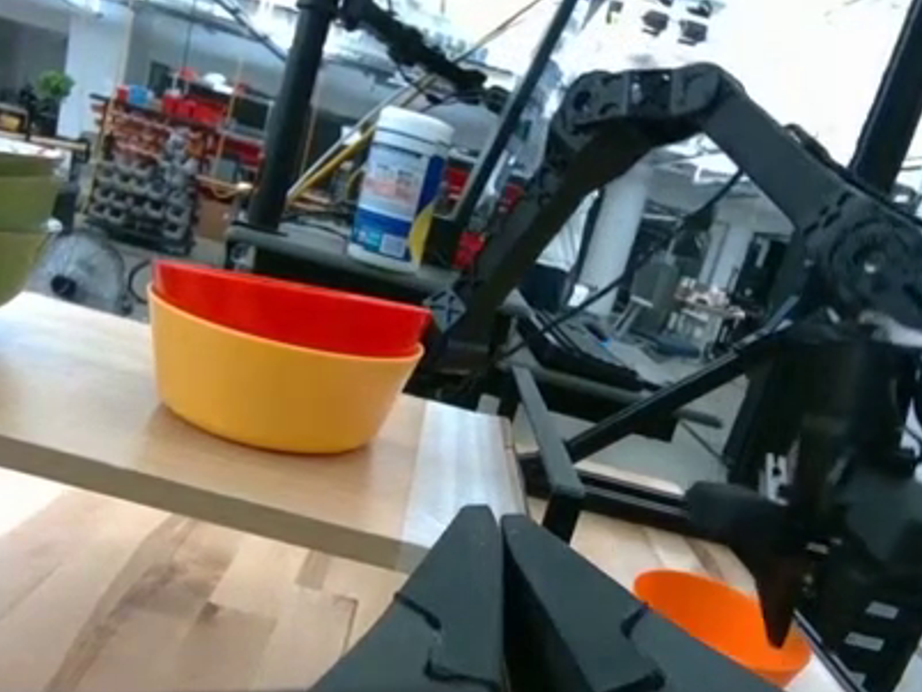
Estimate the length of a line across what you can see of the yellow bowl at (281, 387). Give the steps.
Real size ≈ 9.4 cm
Opposite edges: (155, 358), (388, 408)
Apparent size = √((388 − 155)² + (408 − 358)²) = 238 px
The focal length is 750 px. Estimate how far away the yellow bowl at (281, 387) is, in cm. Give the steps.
Distance from the camera = focal length × real size ÷ apparent size = 750 × 9.4 ÷ 238 = 29.6 cm
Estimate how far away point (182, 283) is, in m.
0.31
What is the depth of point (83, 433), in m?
0.26
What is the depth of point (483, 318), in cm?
68.8
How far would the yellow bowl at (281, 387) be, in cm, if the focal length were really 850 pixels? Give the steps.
Distance from the camera = focal length × real size ÷ apparent size = 850 × 9.4 ÷ 238 = 33.6 cm
